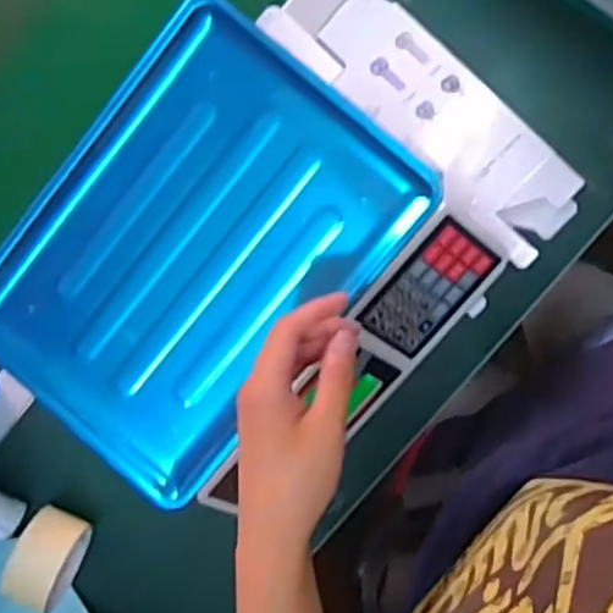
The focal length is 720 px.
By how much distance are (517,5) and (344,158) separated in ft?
0.727

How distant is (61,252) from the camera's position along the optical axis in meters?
0.585

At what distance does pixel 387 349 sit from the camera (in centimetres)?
62.7

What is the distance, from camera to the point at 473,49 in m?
0.616

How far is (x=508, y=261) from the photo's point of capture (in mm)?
617

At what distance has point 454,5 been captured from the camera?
23.69 inches

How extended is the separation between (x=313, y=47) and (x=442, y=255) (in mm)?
214

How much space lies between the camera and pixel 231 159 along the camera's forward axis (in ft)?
1.855

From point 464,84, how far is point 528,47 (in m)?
0.067

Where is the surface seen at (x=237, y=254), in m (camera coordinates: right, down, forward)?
(-0.055, -0.046, 0.590)

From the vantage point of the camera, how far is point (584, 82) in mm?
604

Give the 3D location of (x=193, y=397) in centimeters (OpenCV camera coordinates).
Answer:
(-9.1, 7.0, 60.6)

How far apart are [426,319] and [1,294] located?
1.142ft

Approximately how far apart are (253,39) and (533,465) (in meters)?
0.359

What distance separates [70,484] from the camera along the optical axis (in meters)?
0.756

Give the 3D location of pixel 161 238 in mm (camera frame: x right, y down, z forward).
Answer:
(-117, -58, 588)

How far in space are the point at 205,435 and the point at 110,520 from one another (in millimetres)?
223

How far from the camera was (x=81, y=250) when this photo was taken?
586 mm
